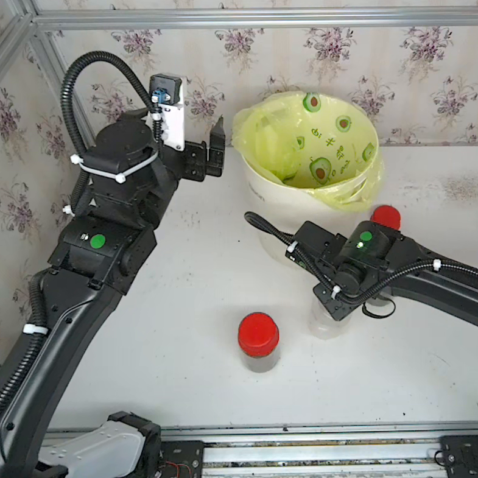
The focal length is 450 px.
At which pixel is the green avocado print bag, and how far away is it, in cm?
(327, 147), 95.7 cm
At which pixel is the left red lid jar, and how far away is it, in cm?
(259, 333), 77.2 cm
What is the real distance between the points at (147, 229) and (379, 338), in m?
0.59
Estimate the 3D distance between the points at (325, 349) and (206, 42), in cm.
73.1
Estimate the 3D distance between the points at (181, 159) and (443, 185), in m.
0.80
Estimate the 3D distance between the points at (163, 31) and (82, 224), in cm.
69.0
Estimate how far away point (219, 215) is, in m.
1.09
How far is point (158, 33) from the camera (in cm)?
102.5
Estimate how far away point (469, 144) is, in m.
1.27
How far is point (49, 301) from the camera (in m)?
0.42
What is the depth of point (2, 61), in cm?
82.4
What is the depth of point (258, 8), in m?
0.97
